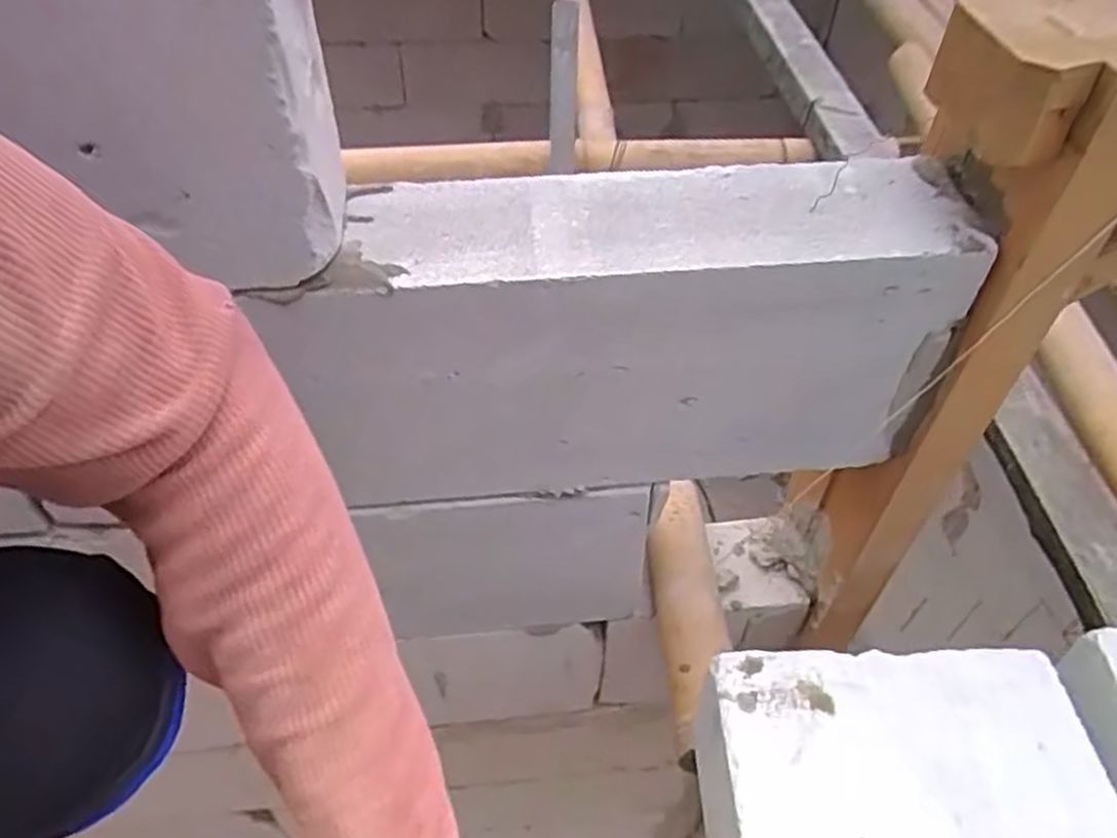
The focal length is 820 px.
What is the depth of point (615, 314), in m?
0.494
